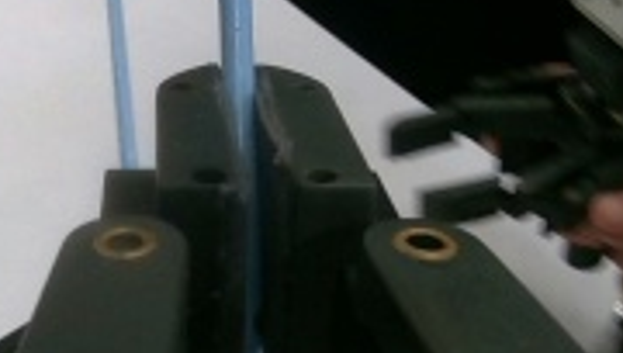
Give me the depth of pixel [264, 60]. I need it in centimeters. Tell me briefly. Roughly 59 centimeters.
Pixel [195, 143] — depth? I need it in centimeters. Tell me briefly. That's 10 centimeters.
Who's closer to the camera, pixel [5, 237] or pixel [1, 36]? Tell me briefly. It's pixel [5, 237].
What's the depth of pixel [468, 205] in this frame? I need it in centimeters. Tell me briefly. Roughly 38 centimeters.
